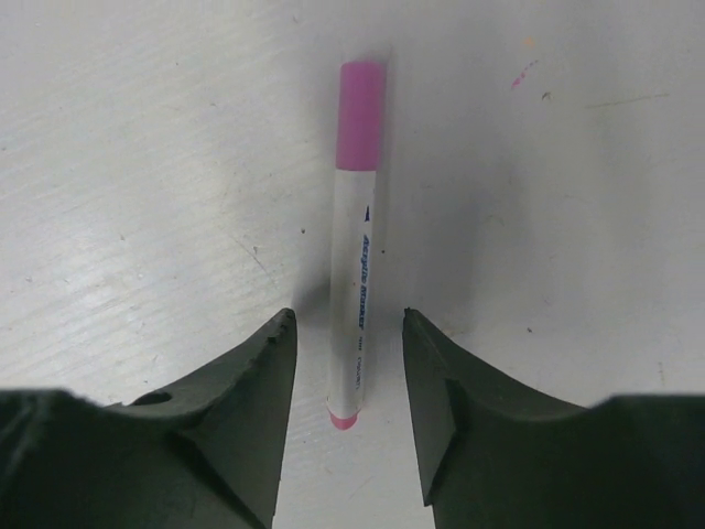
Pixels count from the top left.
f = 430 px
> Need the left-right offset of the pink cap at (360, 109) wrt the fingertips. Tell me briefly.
Something like 0.3 cm right.
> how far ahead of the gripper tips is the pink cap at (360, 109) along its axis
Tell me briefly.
3.5 cm or so.
